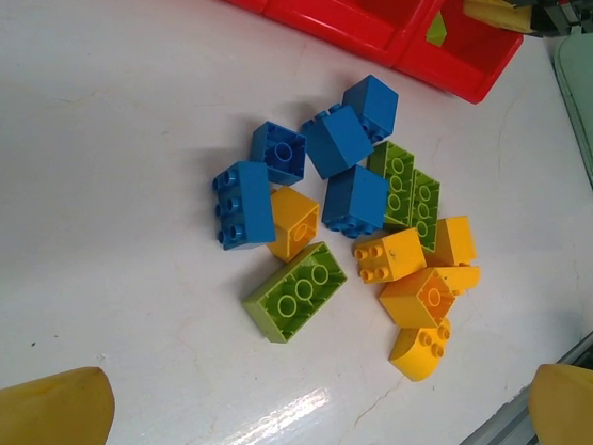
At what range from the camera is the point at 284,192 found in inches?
10.72

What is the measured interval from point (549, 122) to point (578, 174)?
0.303 ft

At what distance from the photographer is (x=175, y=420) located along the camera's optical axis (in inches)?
8.88

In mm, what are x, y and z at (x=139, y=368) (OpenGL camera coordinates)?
(-83, -77, -221)

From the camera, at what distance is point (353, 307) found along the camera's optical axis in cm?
30.7

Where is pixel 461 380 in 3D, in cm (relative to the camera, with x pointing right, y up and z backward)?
(14.5, -13.9, -36.0)

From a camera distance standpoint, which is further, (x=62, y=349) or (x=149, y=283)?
(x=149, y=283)

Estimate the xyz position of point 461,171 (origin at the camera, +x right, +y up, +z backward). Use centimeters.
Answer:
(16.6, 5.2, -41.8)

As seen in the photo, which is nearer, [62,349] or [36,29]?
[62,349]

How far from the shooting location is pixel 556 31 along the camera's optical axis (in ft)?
1.042

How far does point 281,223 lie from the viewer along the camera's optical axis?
0.840 feet

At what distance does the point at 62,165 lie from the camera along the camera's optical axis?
0.723ft

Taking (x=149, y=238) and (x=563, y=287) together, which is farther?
(x=563, y=287)

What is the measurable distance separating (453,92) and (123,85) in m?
0.292

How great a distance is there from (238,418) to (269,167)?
0.496 feet

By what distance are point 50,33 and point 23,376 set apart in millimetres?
175

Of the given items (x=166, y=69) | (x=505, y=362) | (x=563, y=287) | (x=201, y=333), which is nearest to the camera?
(x=201, y=333)

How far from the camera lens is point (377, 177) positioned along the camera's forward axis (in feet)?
0.991

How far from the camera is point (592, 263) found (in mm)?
553

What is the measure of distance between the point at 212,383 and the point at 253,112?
177 millimetres

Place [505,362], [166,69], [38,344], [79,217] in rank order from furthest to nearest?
1. [505,362]
2. [166,69]
3. [79,217]
4. [38,344]

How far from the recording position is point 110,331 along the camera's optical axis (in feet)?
0.713

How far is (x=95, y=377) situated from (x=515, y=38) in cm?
42.2
